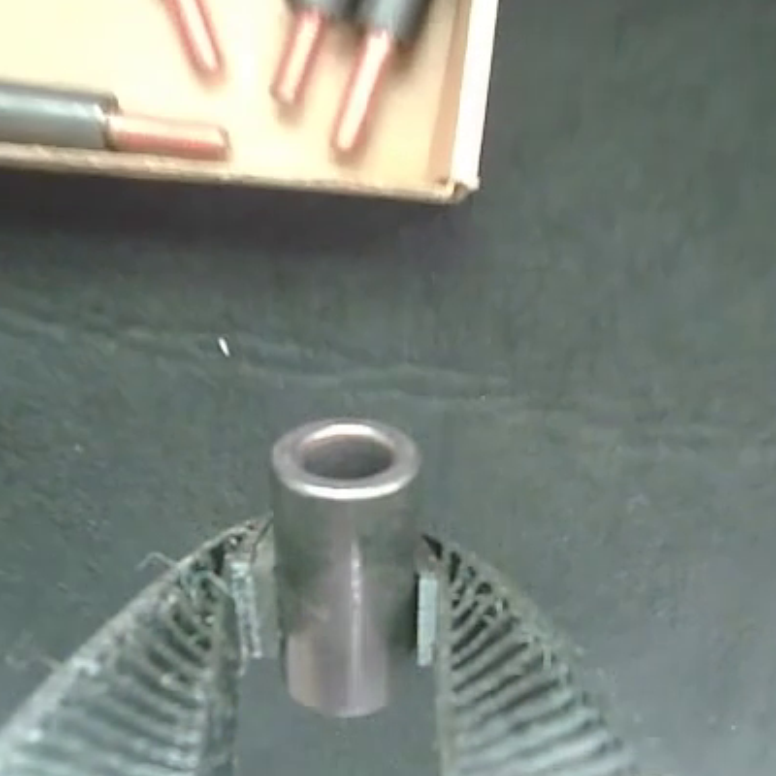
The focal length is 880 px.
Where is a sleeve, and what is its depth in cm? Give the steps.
Location: (350, 573)
Endpoints: (345, 420), (345, 716)
Span in the image = 716 - 420 = 296 px
True span: about 4.2 cm
Depth = focal length * true span / span in the image = 880 * 4.2 / 296 = 12.5 cm
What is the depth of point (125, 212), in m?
0.255
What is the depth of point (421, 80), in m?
0.236
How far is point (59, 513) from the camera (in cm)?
27.3
